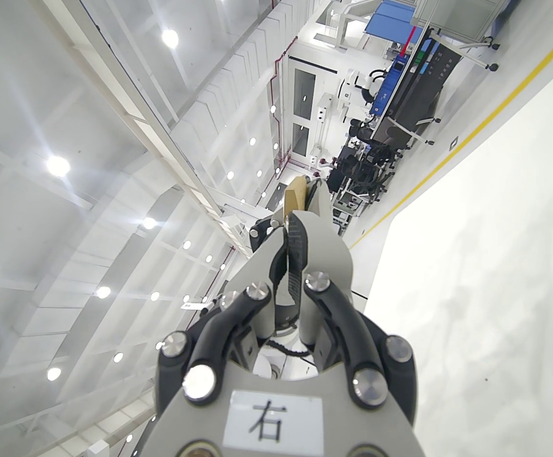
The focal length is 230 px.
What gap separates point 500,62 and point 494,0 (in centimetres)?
63.6

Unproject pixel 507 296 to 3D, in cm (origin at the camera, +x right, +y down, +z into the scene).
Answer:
(22.3, 6.5, 21.0)

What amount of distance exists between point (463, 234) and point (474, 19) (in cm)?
303.2

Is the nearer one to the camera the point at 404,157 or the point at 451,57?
the point at 451,57

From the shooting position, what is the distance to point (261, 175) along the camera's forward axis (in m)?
7.68

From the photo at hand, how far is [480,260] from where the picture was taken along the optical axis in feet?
0.88

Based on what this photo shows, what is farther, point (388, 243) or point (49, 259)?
point (49, 259)

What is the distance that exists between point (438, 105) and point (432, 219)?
3.70 metres

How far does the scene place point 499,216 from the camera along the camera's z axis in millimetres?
260

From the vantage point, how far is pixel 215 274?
728.0 centimetres

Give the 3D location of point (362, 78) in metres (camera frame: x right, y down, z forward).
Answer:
(1.331, -2.315, 3.444)

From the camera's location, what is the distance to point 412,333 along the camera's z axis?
34.5 cm

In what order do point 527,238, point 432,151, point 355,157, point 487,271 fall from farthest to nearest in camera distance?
point 355,157 > point 432,151 > point 487,271 > point 527,238

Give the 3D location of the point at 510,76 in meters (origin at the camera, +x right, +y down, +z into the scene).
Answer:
(1.728, -1.118, 1.531)

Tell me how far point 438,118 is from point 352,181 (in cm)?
206.4

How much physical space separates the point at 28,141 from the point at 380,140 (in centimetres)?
497.2

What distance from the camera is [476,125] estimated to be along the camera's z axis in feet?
6.00

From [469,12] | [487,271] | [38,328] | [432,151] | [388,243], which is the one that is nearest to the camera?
[487,271]

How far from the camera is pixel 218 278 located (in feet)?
23.99

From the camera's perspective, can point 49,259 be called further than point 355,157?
No

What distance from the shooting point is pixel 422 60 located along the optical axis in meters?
2.16

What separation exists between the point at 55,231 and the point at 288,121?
6.36 metres

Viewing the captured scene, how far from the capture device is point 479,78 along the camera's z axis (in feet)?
6.76
